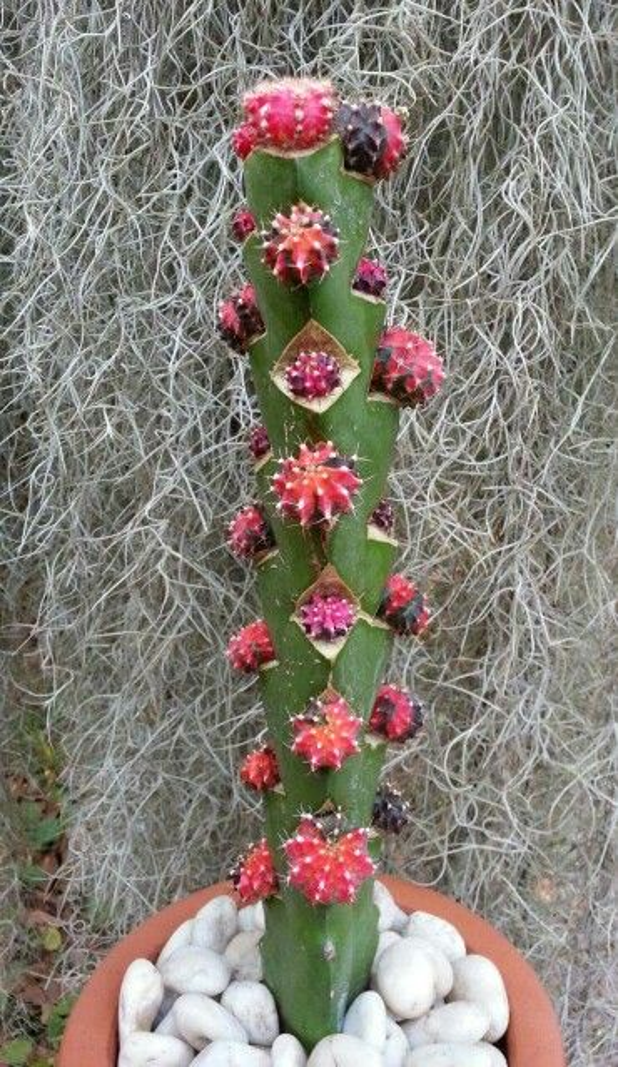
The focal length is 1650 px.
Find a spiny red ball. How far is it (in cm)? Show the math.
Position in the image: (291, 112)
Opposite edges: (246, 116), (333, 111)
Apparent size = sqrt((333 - 246)**2 + (116 - 111)**2) = 87 px
Physical size ~ 3.2 cm
Distance from the camera = focal length * physical size / apparent size = 1650 * 3.2 / 87 = 60.7 cm
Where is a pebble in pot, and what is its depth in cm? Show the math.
Position in the image: (448, 1026)
Opposite edges: (406, 1034), (488, 1016)
Apparent size = sqrt((488 - 406)**2 + (1034 - 1016)**2) = 84 px
Physical size ~ 3.8 cm
Distance from the camera = focal length * physical size / apparent size = 1650 * 3.8 / 84 = 74.6 cm
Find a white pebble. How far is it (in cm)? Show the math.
Position in the image: (483, 991)
Opposite edges: (465, 957), (505, 1032)
Apparent size = sqrt((505 - 465)**2 + (1032 - 957)**2) = 85 px
Physical size ~ 4.0 cm
Distance from the camera = focal length * physical size / apparent size = 1650 * 4.0 / 85 = 77.6 cm
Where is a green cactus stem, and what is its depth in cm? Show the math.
Position in the image: (316, 551)
Opposite edges: (323, 91), (323, 1032)
Apparent size = 1032 - 91 = 941 px
Physical size ~ 38.4 cm
Distance from the camera = focal length * physical size / apparent size = 1650 * 38.4 / 941 = 67.3 cm
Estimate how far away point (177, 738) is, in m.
0.984
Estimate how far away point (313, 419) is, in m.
0.641
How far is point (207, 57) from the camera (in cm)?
82.6
